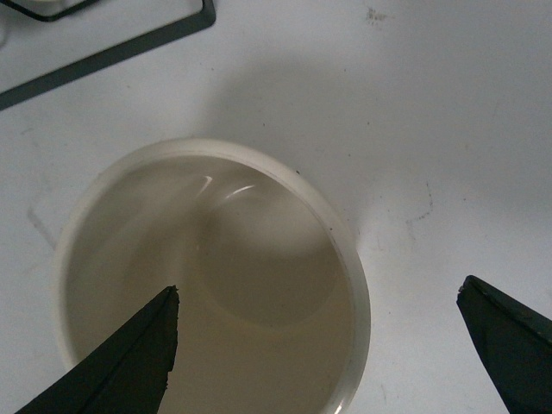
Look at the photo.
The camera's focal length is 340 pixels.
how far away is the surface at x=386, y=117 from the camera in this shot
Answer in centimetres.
16.1 cm
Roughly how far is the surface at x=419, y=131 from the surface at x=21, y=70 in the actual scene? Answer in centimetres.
22.2 cm
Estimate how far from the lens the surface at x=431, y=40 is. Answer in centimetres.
15.6 cm
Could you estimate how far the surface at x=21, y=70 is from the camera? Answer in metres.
0.197 m
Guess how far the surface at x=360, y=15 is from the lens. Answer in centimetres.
16.2 cm
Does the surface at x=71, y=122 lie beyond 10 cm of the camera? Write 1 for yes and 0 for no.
1
